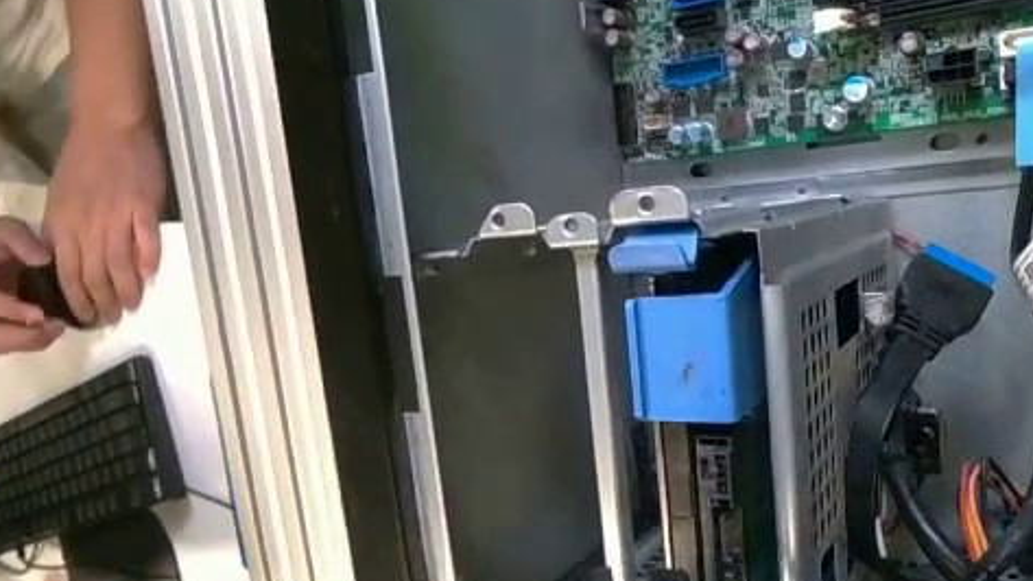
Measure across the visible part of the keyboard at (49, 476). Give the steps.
Physical size: about 11.4 cm
Opposite edges: (28, 412), (67, 530)
Apparent size = sqrt((67 - 28)^2 + (530 - 412)^2) = 124 px
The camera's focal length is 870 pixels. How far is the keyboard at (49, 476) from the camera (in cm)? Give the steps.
Depth = focal length * physical size / apparent size = 870 * 11.4 / 124 = 80.0 cm
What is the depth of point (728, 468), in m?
0.184
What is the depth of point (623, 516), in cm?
19.9
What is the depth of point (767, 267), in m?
0.183
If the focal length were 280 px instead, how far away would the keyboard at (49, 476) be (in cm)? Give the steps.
Depth = focal length * physical size / apparent size = 280 * 11.4 / 124 = 25.7 cm
